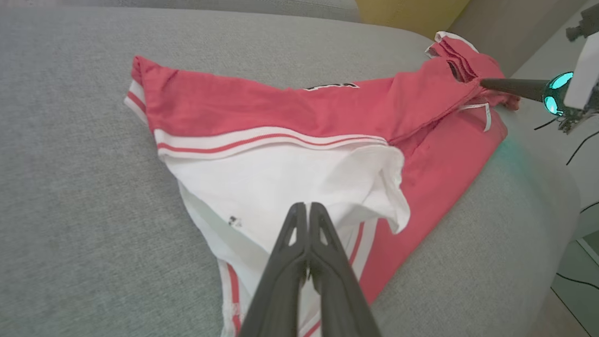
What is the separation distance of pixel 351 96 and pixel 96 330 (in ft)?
0.811

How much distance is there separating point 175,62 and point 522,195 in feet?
1.358

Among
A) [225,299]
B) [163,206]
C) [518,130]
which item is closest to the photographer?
[225,299]

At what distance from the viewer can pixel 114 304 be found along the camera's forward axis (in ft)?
0.384

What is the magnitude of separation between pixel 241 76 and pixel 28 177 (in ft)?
0.540

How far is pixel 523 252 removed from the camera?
26.2 cm

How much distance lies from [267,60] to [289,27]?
0.106 metres

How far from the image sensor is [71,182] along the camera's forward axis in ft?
0.466

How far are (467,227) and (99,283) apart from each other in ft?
0.912

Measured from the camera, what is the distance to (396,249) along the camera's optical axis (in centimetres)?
18.6

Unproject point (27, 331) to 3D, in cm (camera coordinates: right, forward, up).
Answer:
(-11.4, 10.1, -6.8)

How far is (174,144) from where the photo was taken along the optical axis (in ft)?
0.494

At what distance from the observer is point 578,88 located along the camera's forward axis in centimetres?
23.3

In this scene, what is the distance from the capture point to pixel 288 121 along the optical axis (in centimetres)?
19.8

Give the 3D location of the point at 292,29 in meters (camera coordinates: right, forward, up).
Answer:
(-0.009, 0.354, 0.179)

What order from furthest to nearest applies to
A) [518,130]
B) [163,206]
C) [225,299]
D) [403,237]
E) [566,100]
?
[518,130] → [566,100] → [403,237] → [163,206] → [225,299]

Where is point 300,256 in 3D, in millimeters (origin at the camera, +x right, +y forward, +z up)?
(0, 77, -26)

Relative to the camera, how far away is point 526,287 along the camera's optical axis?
23.7 centimetres

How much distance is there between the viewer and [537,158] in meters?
0.402

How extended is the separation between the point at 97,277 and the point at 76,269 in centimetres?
1.0

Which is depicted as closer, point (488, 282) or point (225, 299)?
point (225, 299)

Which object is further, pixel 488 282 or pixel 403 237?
pixel 488 282

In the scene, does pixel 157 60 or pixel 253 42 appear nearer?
pixel 157 60
